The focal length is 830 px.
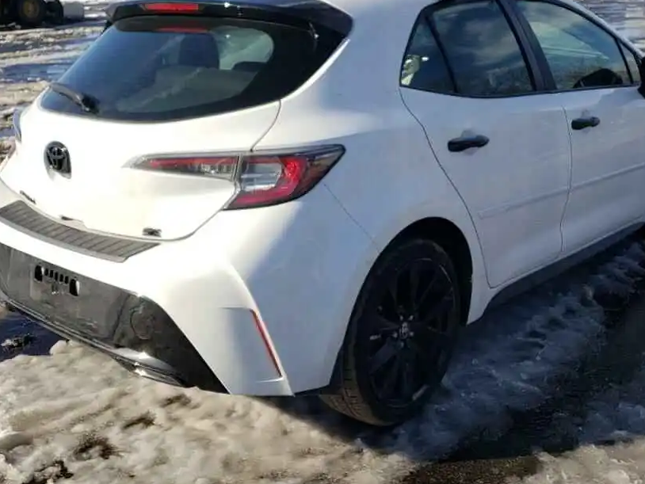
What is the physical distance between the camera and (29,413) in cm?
339

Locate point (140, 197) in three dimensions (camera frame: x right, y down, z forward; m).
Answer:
(-0.62, -0.15, 2.83)

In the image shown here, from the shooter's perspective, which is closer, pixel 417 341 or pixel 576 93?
pixel 417 341

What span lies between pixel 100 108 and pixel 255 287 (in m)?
0.98

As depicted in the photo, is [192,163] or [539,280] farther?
[539,280]

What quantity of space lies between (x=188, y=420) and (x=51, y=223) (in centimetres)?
95

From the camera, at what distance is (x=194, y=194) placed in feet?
9.00

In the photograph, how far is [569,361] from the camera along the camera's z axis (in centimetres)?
382

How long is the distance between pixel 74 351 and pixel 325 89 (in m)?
1.90

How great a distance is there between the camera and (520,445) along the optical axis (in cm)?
317

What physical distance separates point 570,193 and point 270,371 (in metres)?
1.92

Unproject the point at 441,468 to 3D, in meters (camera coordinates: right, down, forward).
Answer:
(0.43, 0.82, 3.05)

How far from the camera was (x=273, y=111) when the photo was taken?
9.22ft

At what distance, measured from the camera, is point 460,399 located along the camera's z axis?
3.50 metres

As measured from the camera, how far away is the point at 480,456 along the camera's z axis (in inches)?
123

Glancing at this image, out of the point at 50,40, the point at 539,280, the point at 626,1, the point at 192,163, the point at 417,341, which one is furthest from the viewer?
the point at 626,1

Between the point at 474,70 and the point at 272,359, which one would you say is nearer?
the point at 272,359

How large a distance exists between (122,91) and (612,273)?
312 centimetres

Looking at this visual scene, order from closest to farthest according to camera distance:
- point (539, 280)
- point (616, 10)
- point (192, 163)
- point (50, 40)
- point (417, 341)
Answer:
point (192, 163)
point (417, 341)
point (539, 280)
point (50, 40)
point (616, 10)

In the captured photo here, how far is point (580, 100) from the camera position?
405cm

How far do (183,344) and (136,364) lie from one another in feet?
0.74

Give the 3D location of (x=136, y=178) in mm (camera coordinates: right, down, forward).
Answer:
(-635, -217, 2827)

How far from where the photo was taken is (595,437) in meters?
3.21
